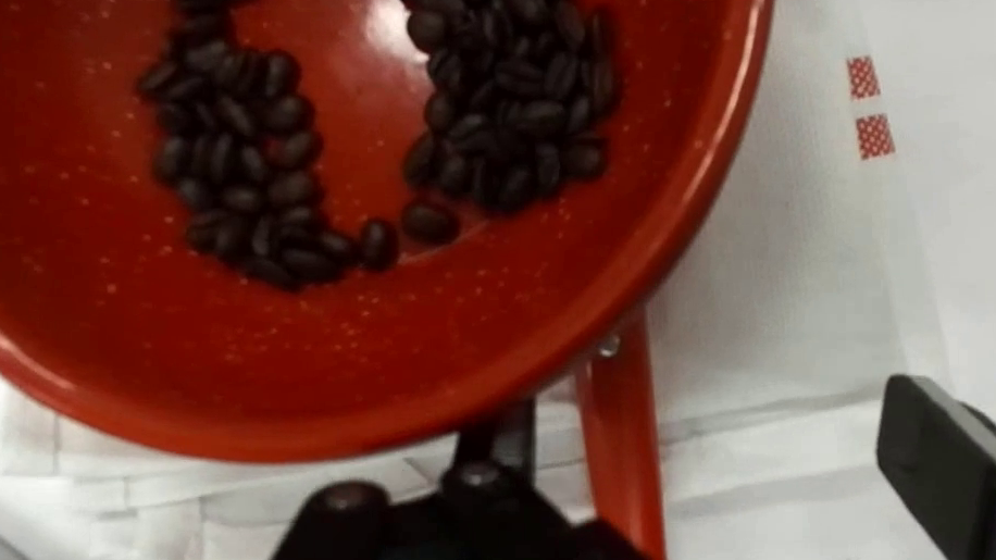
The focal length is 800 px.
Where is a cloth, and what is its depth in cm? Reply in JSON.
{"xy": [776, 301], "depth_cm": 19.0}
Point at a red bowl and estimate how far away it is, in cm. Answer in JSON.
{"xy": [135, 357], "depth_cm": 15.7}
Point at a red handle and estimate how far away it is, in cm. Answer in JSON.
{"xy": [623, 432], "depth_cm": 17.6}
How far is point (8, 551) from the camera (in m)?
0.21
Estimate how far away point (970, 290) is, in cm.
19.7
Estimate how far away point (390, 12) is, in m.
0.19
